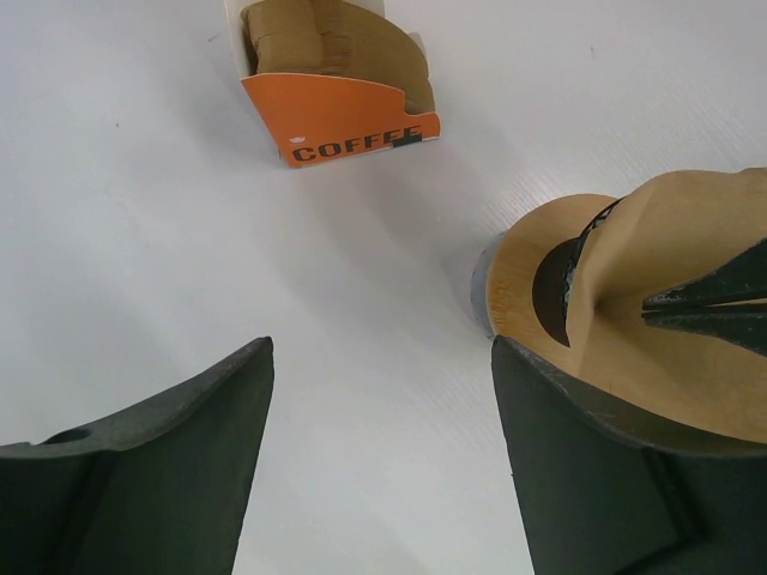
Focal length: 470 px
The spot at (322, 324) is 0 cm above the work surface.
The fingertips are 24 cm off the work surface.
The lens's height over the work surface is 39 cm.
